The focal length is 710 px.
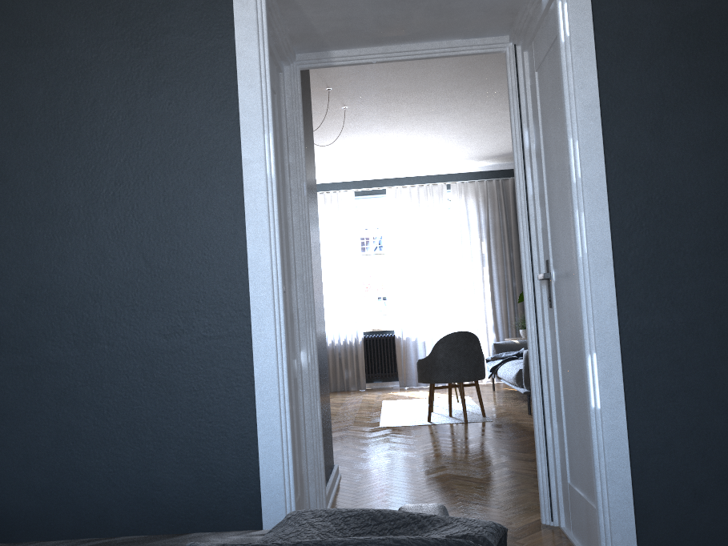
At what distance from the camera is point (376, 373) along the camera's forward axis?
9784mm

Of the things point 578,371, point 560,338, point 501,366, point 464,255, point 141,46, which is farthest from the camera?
point 464,255

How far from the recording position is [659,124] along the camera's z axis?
2331 millimetres

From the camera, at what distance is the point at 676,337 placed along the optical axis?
90.1 inches

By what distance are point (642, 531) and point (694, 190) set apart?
43.3 inches

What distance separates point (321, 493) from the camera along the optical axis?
3222 mm

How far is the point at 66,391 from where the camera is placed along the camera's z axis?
2357 mm

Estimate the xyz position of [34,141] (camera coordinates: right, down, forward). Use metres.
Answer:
(-1.13, -0.45, 2.42)

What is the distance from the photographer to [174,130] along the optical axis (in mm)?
2397

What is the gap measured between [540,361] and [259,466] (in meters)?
1.46

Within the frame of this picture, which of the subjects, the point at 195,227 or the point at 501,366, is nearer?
the point at 195,227

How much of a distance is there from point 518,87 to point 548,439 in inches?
62.9

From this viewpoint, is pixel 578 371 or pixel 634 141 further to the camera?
pixel 578 371

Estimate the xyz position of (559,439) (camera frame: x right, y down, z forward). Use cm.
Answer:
(85, 72, 309)

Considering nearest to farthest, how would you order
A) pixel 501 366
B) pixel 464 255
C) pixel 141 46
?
pixel 141 46 → pixel 501 366 → pixel 464 255

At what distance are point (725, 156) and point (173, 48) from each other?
186cm

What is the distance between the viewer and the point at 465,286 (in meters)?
9.74

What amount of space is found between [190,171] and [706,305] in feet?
5.71

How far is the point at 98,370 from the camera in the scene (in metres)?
2.36

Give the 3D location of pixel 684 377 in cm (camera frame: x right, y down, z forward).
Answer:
(102, 33, 228)

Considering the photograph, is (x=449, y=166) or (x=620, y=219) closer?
(x=620, y=219)

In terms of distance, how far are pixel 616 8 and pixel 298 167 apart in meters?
1.52

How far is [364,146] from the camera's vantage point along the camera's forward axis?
8360mm
